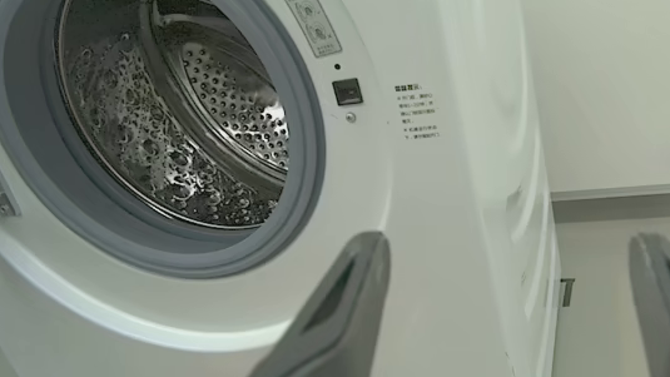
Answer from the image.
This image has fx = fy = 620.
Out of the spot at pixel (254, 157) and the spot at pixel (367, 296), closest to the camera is the spot at pixel (367, 296).
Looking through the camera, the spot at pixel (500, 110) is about 24.8 inches away.
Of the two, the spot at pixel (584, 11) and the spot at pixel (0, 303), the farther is the spot at pixel (584, 11).
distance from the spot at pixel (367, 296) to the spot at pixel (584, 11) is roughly 41.4 inches
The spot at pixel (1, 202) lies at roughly 28.0 inches from the camera.
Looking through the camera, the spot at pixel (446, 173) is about 19.8 inches away.
